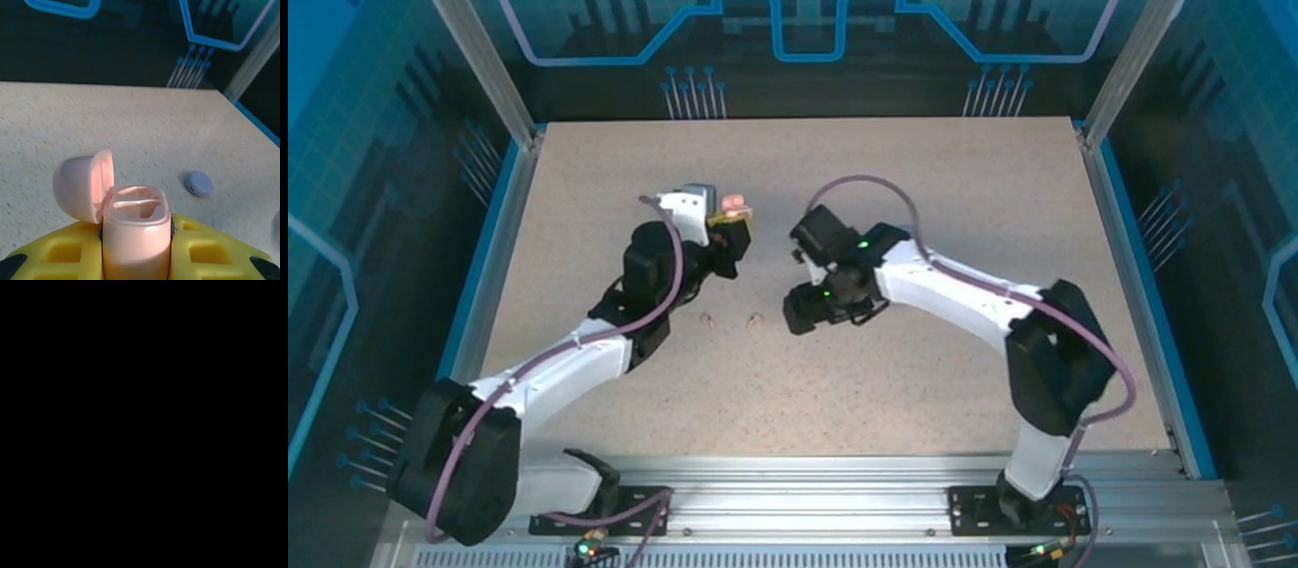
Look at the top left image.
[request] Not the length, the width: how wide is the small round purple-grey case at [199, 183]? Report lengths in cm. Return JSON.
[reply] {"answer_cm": 4.5}
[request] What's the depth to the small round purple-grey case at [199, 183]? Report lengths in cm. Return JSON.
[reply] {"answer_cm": 41.3}
